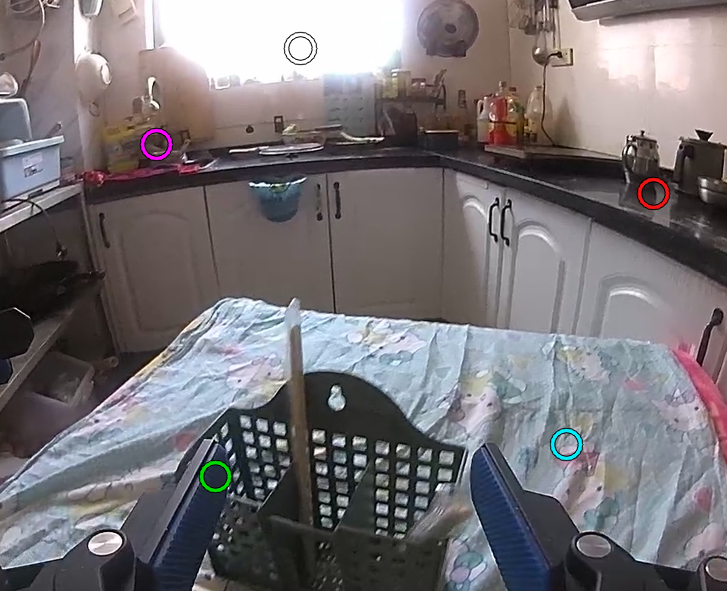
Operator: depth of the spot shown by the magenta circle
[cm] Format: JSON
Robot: {"answer_cm": 172.0}
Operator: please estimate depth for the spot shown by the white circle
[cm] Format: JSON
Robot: {"answer_cm": 189.1}
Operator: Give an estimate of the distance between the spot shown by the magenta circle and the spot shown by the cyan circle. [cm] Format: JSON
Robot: {"answer_cm": 183.1}
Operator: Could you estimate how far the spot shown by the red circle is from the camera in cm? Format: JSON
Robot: {"answer_cm": 92.6}
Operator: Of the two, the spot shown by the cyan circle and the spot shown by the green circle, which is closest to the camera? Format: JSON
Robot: {"answer": "spot shown by the green circle"}
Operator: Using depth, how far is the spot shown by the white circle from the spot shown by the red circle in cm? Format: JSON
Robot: {"answer_cm": 160.4}
